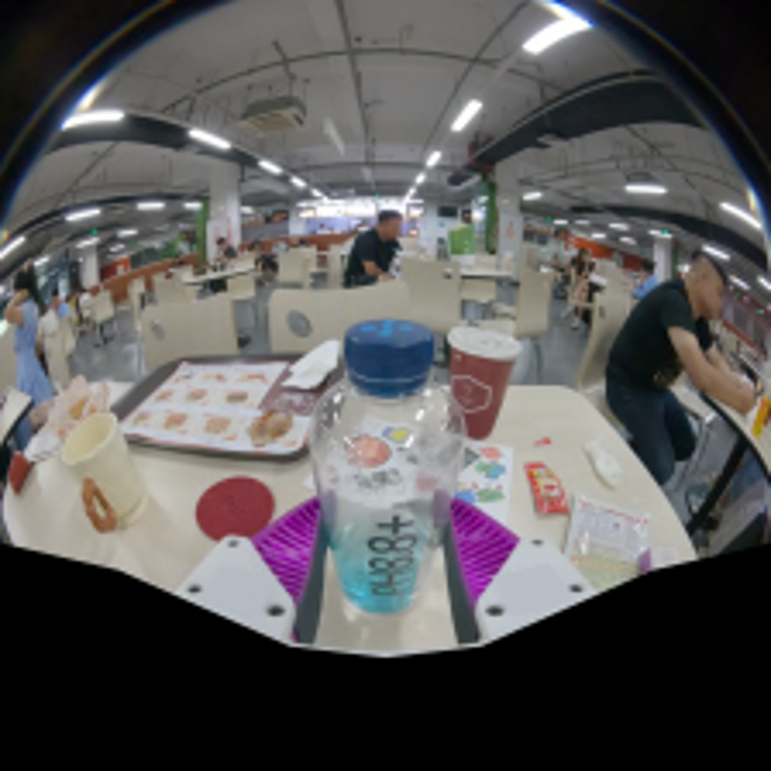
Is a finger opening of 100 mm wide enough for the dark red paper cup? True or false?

True.

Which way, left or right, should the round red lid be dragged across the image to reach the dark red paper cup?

right

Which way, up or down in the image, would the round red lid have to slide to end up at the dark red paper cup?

up

